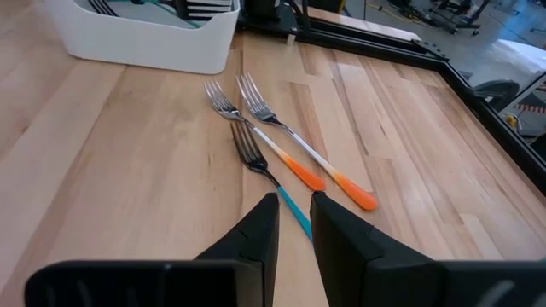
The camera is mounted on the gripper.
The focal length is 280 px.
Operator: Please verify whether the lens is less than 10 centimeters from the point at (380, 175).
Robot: No.
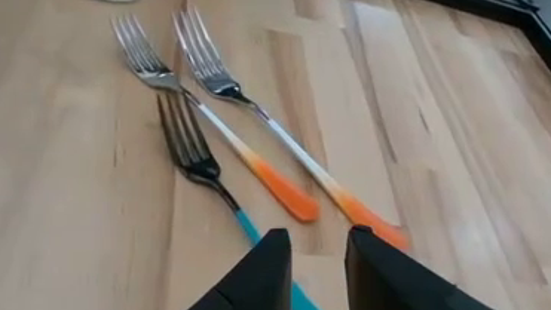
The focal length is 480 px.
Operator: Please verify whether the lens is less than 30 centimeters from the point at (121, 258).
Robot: Yes.
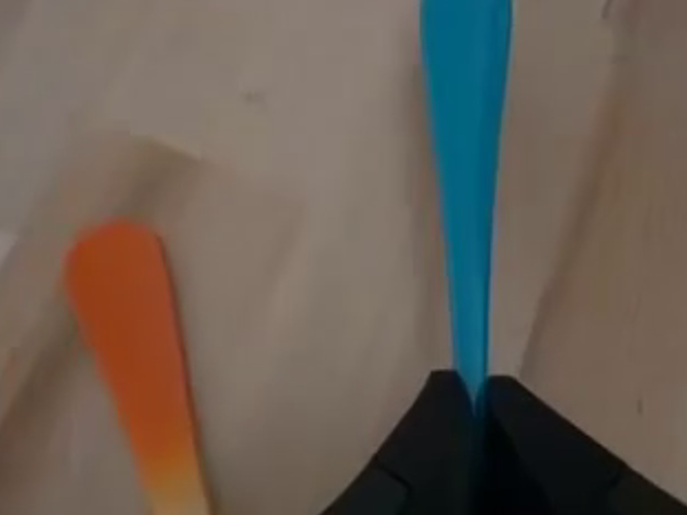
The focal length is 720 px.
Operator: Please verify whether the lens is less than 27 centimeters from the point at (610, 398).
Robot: Yes.
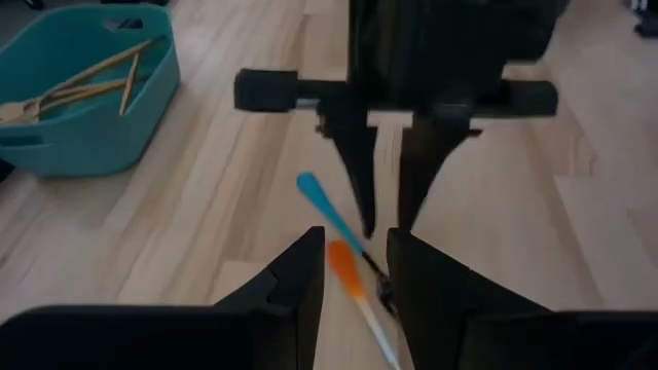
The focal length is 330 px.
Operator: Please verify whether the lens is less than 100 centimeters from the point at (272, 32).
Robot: Yes.
